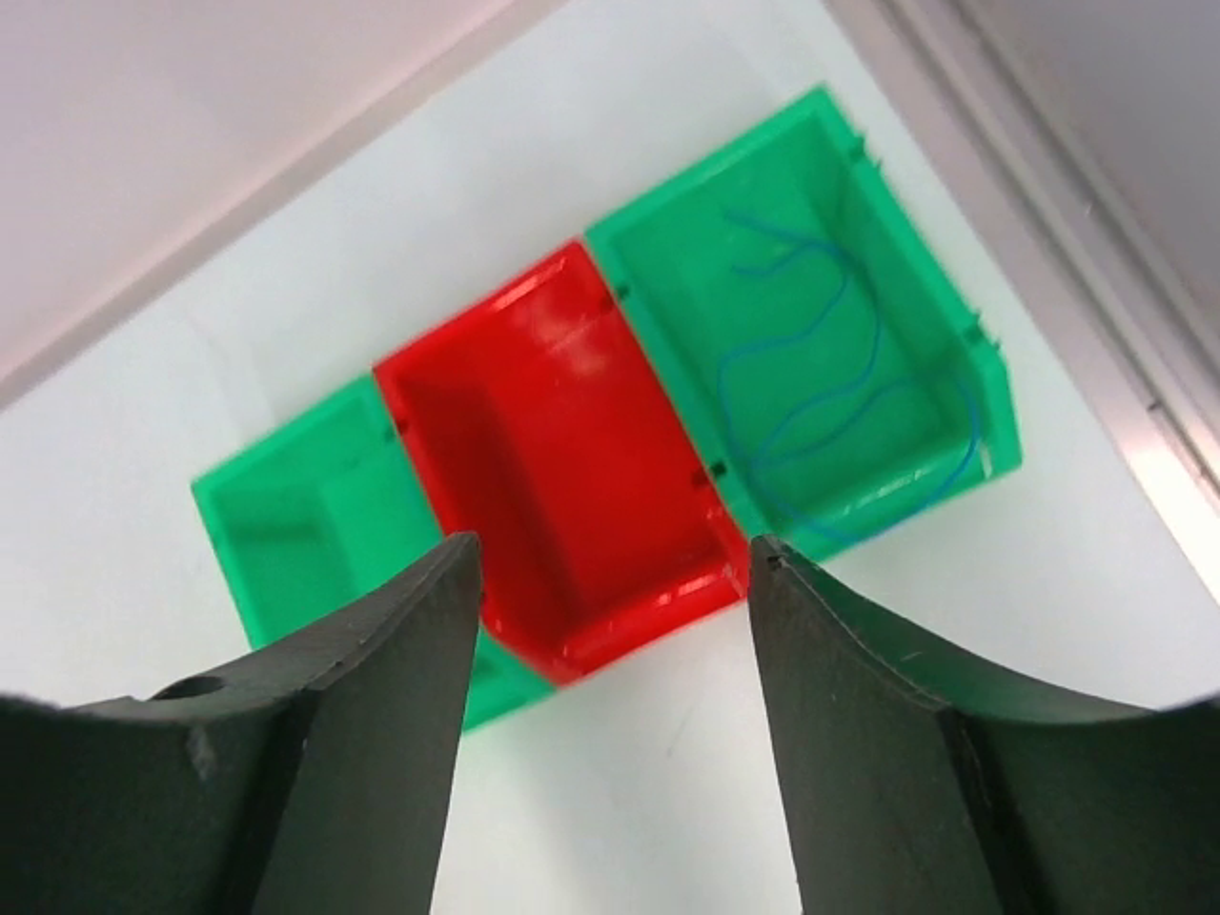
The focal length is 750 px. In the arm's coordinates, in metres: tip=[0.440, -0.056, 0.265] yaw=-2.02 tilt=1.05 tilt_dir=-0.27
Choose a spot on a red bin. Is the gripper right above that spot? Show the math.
Red bin: pixel (574, 479)
Spot straight below the gripper: (759, 555)
Gap right in the picture ≈ -0.098 m
Gap up in the picture ≈ 0.042 m
Picture right, in the arm's axes = (cos(yaw), sin(yaw)) = (cos(-2.02), sin(-2.02)) = (-0.434, -0.901)
Picture up, in the arm's axes = (-sin(yaw), cos(yaw)) = (0.901, -0.434)
Move = gap right × picture right + gap up × picture up = -0.098 × (-0.434, -0.901) + 0.042 × (0.901, -0.434) = (0.080, 0.070) m
Target = tip + move = (0.440, -0.056) + (0.080, 0.070) = (0.520, 0.014) m
Length of the move = √(0.080² + 0.070²) = 0.106 m
Lined up (within 0.02 m)? 0.106 ≥ 0.02, so no
